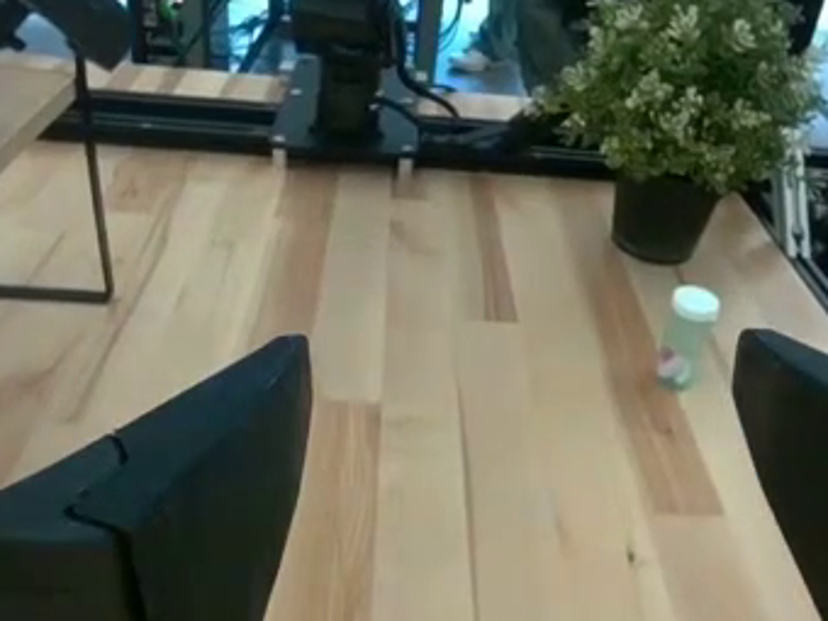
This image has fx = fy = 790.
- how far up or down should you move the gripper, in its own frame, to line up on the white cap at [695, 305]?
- 14.0 centimetres down
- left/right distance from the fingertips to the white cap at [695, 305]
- 12.9 centimetres to the right
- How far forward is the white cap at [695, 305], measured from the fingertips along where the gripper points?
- About 31.7 centimetres
